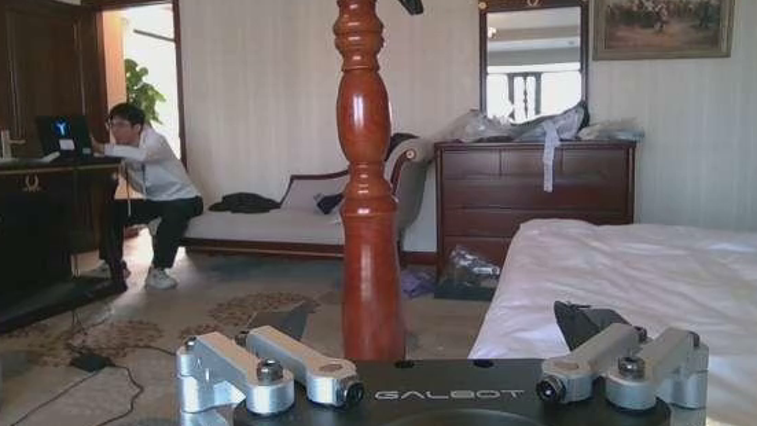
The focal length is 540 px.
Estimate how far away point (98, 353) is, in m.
2.343
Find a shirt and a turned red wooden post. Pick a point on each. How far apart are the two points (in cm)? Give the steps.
Shirt: at (155, 171), depth ≈ 350.6 cm
Turned red wooden post: at (371, 290), depth ≈ 79.3 cm
Gap across the image ≈ 158.7 cm
Depth gap = 350.6 - 79.3 = 271.3 cm
Total distance = √(gap across the image² + depth gap²) = √(158.7² + 271.3²) = 314.3 cm
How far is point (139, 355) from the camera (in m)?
2.322
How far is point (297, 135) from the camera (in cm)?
412.5
